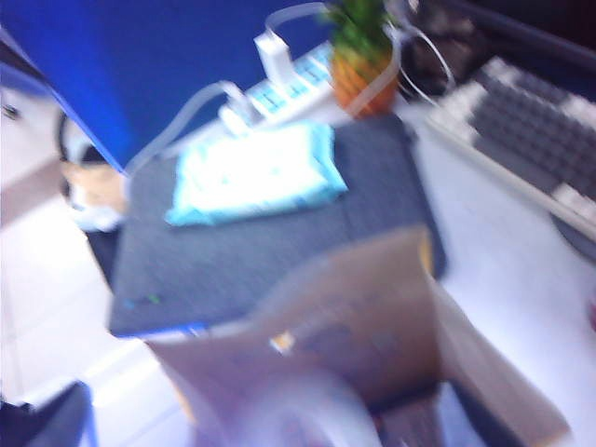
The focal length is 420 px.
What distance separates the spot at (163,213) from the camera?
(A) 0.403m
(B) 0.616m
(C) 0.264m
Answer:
(B) 0.616m
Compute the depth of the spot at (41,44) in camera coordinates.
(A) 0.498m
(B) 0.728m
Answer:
(A) 0.498m
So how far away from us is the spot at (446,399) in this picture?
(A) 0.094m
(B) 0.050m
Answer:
(A) 0.094m
